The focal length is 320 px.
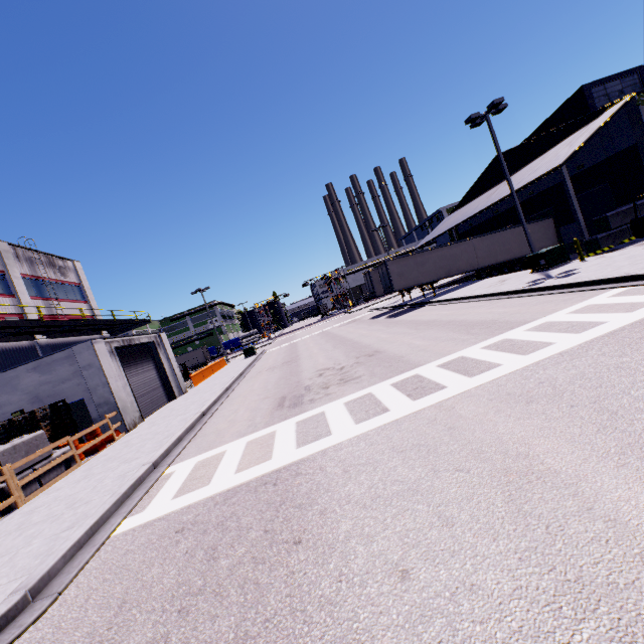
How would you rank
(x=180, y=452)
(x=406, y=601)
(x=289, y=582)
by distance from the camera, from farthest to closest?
(x=180, y=452) > (x=289, y=582) > (x=406, y=601)

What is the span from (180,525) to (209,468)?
2207mm

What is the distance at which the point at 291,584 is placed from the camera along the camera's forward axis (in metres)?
3.46

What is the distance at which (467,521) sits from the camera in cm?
342

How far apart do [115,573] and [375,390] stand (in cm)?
642

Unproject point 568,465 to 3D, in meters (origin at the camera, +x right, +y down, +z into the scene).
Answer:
(2.81, 1.64, 3.68)

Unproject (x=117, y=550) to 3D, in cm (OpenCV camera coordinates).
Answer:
(-351, 392, 552)

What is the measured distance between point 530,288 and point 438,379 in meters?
9.35

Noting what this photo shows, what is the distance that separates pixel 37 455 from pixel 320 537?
460 inches

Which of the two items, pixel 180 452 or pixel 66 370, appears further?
pixel 66 370

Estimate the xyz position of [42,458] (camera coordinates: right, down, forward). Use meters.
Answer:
(-9.62, 4.70, 11.09)

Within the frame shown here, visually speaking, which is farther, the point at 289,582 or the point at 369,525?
the point at 369,525

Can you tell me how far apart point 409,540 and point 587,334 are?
669cm

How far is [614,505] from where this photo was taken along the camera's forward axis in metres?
2.98

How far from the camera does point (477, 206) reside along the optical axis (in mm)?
30266

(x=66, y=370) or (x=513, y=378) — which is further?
(x=66, y=370)

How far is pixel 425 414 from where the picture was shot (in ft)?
20.8

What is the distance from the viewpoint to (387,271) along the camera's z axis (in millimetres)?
26734

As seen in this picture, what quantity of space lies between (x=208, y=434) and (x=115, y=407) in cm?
785

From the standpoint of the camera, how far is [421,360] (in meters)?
10.2

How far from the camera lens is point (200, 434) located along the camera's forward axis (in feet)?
37.3

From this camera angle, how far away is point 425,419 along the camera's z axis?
6129 millimetres

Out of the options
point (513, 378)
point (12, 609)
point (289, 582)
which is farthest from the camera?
point (513, 378)
